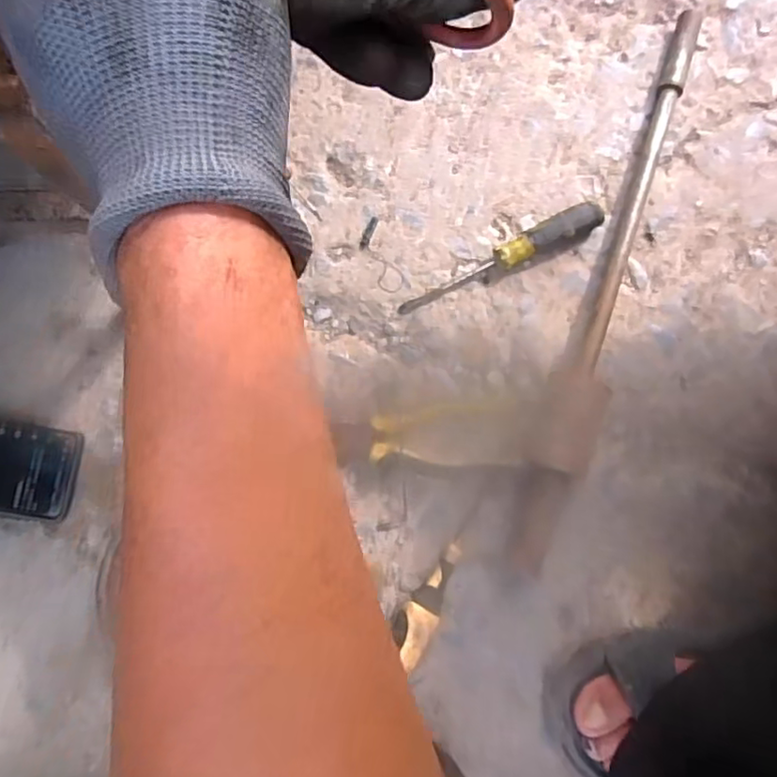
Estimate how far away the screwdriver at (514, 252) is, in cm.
54.7
